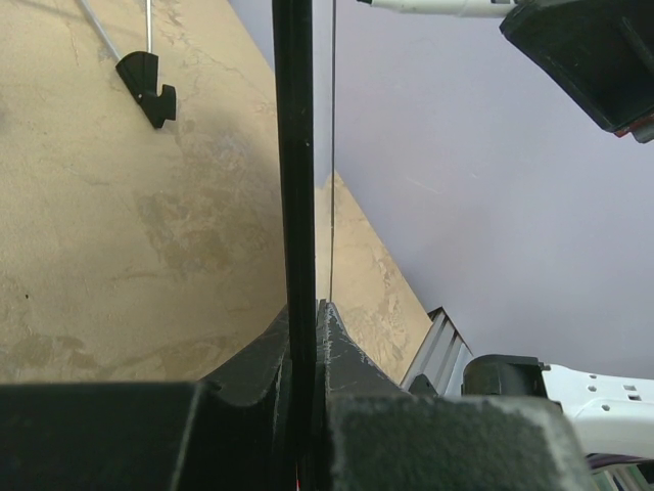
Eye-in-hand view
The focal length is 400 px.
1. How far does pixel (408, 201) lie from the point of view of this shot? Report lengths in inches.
About 26 in.
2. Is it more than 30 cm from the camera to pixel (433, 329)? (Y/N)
Y.
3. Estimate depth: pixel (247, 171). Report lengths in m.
About 0.46 m.
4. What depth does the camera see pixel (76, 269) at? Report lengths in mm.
About 256 mm.
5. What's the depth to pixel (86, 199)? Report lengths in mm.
About 286 mm.
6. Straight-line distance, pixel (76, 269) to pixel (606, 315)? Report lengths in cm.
About 66 cm.
